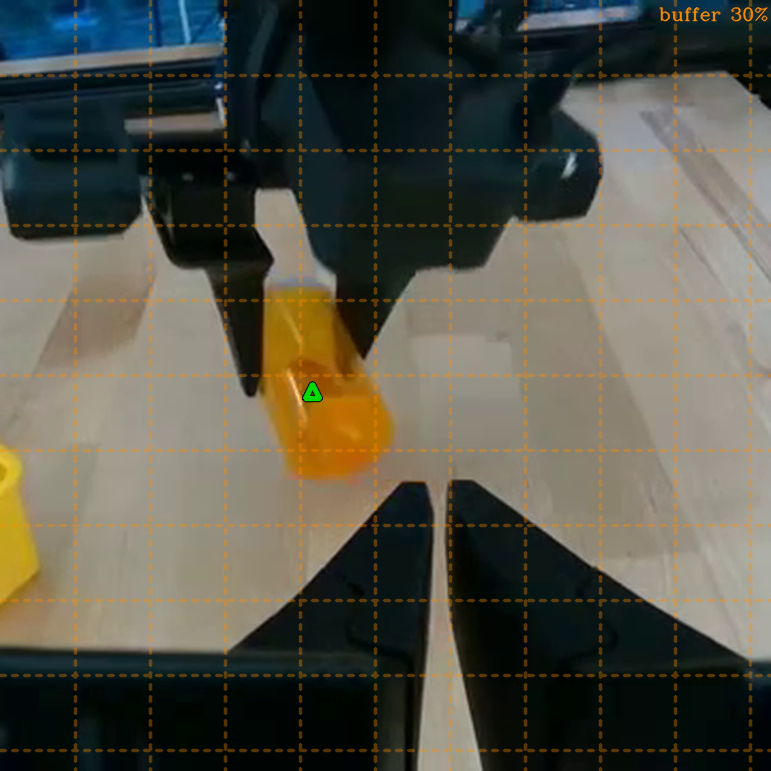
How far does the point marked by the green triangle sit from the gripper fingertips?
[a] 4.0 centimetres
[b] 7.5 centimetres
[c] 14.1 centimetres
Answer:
c
